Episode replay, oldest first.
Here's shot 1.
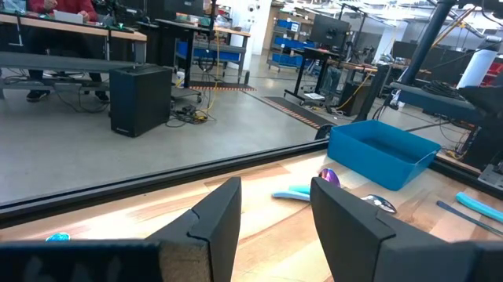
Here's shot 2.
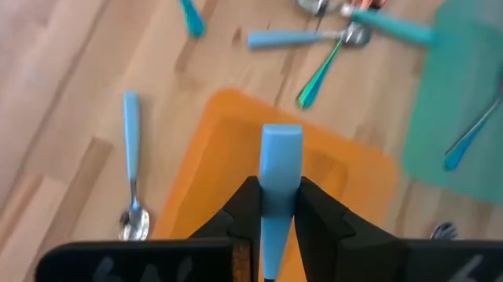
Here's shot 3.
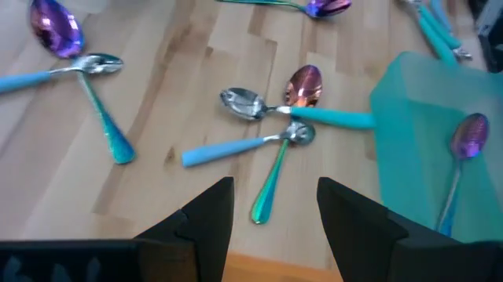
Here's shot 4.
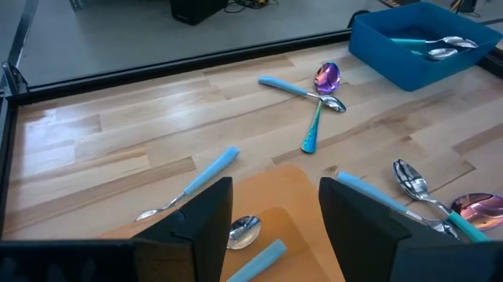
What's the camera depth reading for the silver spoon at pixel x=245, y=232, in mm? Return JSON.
{"answer_mm": 263}
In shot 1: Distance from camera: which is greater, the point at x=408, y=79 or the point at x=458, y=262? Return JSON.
{"answer": "point at x=408, y=79"}
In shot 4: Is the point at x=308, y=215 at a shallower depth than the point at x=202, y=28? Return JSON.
{"answer": true}
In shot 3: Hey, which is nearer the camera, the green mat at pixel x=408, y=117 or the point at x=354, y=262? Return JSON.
{"answer": "point at x=354, y=262"}
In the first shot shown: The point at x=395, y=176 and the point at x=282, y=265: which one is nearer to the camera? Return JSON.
{"answer": "point at x=282, y=265"}
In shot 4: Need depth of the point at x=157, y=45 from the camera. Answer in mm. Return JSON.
{"answer_mm": 2112}
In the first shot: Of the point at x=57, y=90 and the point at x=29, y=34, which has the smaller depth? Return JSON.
{"answer": "point at x=29, y=34"}
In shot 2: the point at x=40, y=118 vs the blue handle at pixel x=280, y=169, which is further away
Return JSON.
{"answer": "point at x=40, y=118"}
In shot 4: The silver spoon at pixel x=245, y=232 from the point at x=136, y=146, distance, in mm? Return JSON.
{"answer_mm": 191}
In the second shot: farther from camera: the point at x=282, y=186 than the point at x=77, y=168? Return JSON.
{"answer": false}
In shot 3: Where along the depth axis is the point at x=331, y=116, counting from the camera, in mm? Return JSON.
{"answer_mm": 304}
